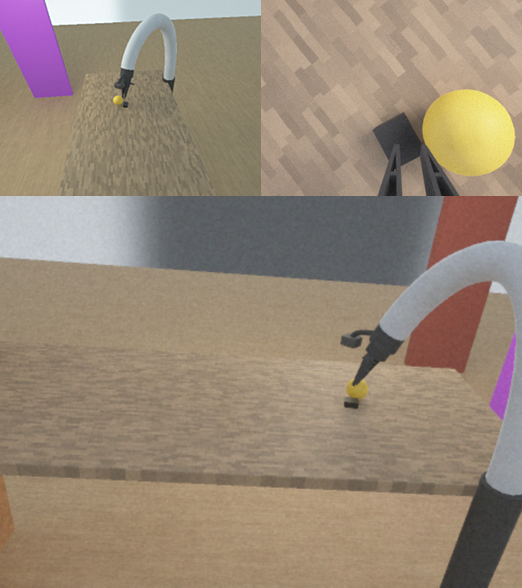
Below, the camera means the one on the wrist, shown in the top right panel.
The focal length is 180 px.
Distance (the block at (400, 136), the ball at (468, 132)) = 56 millimetres
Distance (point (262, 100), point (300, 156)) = 63 millimetres
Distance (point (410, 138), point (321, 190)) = 96 millimetres
